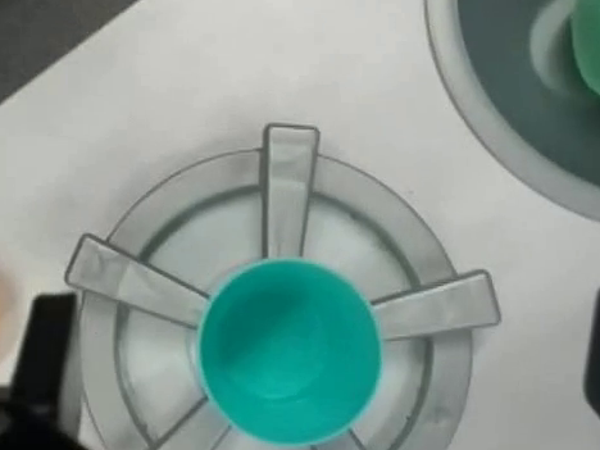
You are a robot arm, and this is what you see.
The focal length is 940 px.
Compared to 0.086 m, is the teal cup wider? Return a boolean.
False

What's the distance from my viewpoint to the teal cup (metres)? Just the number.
0.256

